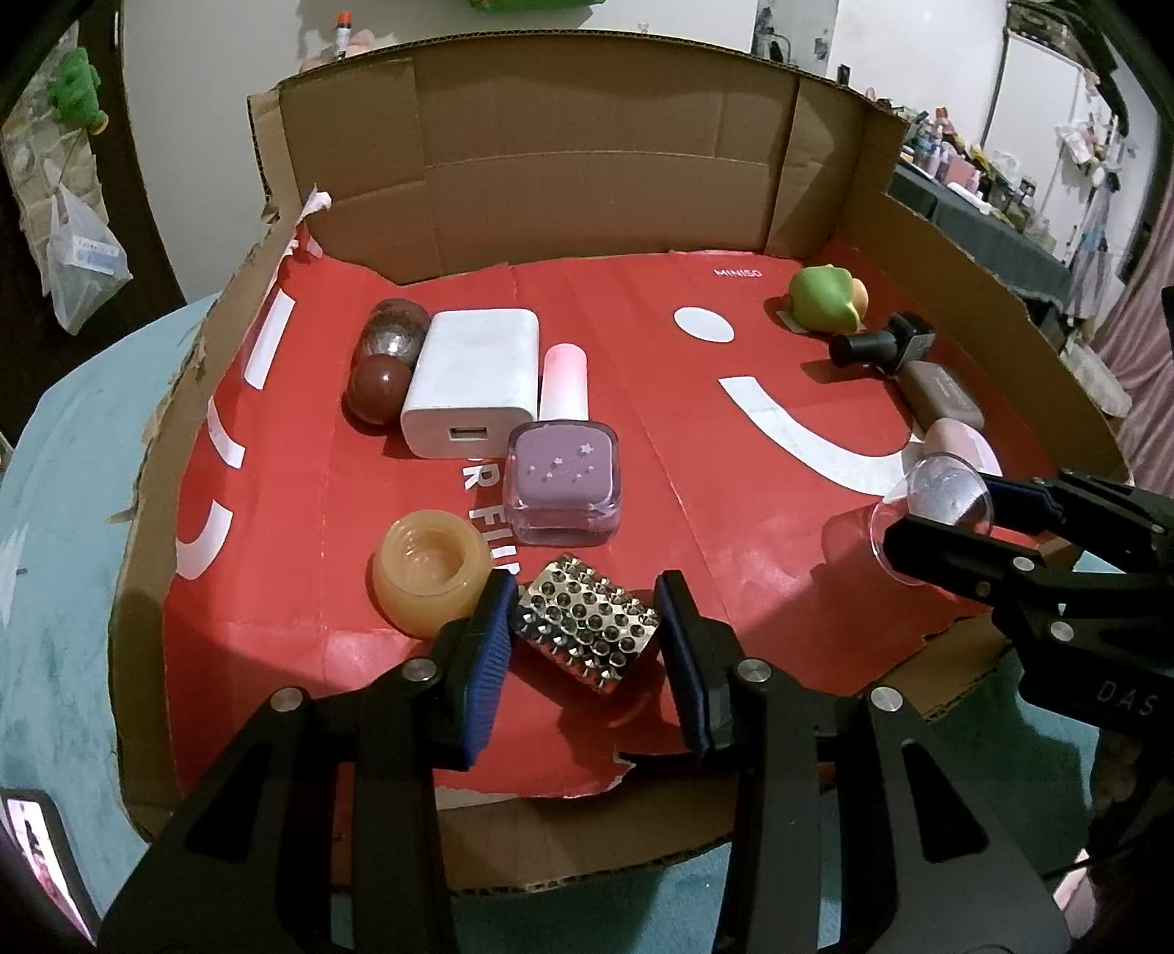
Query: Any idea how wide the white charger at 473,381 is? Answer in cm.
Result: 4.3
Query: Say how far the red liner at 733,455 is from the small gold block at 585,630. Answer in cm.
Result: 9.5
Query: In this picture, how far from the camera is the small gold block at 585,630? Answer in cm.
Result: 10.0
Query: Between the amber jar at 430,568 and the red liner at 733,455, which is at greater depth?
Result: red liner
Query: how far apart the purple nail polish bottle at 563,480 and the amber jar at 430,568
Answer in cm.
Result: 4.5
